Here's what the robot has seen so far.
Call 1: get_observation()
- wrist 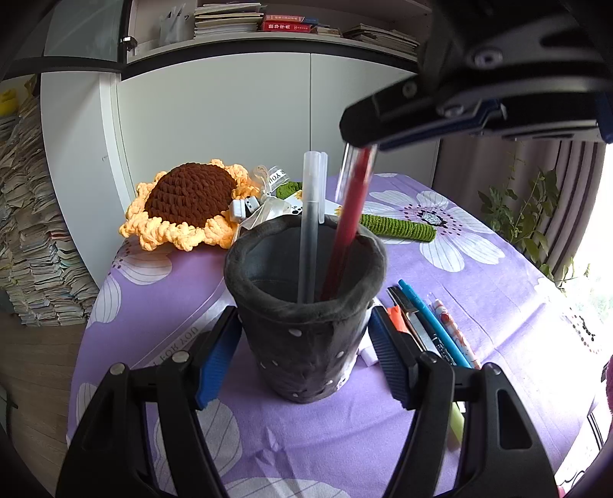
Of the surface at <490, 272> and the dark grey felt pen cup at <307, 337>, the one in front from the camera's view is the dark grey felt pen cup at <307, 337>.
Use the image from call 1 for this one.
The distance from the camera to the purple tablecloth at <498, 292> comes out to twenty centimetres.
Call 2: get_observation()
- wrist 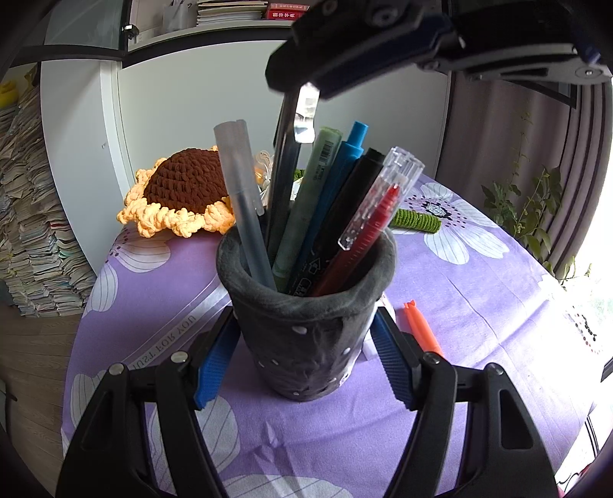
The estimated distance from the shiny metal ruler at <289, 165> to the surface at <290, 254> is four centimetres.
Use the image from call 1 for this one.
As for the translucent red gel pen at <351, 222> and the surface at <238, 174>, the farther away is the surface at <238, 174>.
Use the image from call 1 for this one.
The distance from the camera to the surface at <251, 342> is ten centimetres.
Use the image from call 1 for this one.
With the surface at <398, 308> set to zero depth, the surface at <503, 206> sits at twenty-seven centimetres.
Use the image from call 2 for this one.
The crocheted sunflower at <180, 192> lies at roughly twenty-three centimetres from the camera.
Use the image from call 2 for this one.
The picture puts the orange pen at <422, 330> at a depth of fifteen centimetres.
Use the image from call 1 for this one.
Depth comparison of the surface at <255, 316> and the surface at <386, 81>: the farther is the surface at <386, 81>.
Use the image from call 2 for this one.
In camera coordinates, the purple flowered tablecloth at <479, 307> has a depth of eighteen centimetres.
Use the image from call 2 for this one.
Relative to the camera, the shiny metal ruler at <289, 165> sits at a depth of nine centimetres.
